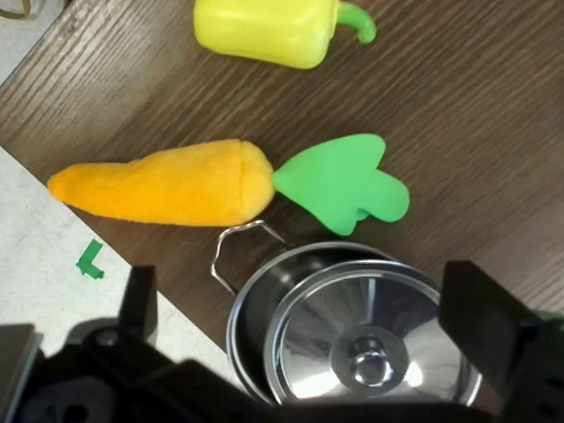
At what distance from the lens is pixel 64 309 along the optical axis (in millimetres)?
1090

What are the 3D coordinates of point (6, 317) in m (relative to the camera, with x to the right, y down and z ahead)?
(-0.610, 0.235, 1.092)

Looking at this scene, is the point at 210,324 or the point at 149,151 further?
the point at 210,324

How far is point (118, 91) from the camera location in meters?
0.248

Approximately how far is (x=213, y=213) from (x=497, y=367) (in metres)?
0.132

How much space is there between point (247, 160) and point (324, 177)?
3.7 centimetres

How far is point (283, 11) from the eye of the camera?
198 mm

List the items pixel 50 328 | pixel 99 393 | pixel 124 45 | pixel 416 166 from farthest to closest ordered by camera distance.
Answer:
1. pixel 50 328
2. pixel 416 166
3. pixel 124 45
4. pixel 99 393

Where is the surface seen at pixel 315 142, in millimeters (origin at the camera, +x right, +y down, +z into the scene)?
(16, -34, 260)

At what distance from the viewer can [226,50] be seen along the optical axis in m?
0.216

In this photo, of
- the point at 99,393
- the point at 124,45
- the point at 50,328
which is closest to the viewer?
the point at 99,393

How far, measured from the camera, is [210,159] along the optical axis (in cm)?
22.9

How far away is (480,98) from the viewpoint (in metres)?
0.258

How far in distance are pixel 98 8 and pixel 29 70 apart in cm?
4.5

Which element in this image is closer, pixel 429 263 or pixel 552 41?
pixel 552 41

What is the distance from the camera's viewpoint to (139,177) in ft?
0.761

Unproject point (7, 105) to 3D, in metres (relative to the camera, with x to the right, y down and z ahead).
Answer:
(-0.135, -0.053, 0.246)

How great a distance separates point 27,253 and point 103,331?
1.071m

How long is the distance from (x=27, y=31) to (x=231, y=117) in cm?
84.9

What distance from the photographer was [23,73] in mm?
243

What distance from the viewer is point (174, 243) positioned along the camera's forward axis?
270 mm

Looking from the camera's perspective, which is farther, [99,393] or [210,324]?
[210,324]

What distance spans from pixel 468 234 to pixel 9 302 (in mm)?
1077
